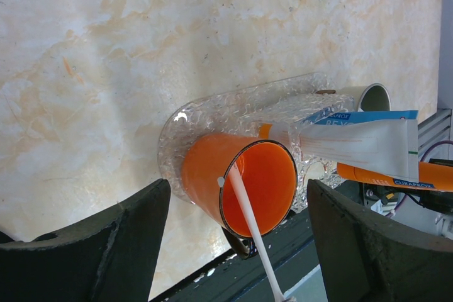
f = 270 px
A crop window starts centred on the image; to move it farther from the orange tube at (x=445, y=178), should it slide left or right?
left

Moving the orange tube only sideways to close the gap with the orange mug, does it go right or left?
left

